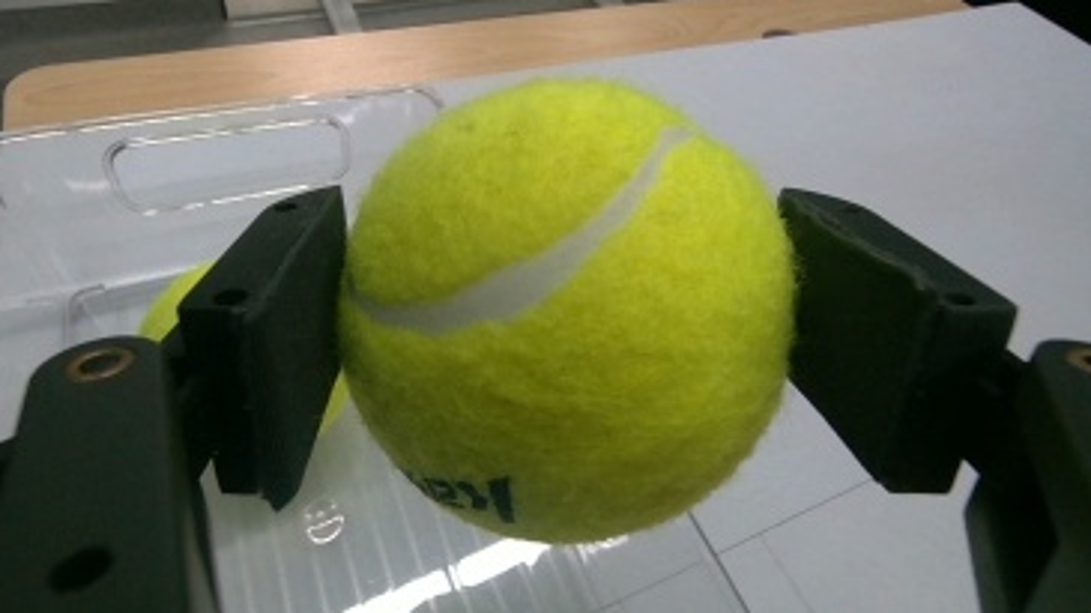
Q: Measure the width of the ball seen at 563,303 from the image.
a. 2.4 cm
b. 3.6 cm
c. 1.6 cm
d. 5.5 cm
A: d.
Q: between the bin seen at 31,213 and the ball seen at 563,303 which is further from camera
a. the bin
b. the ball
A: a.
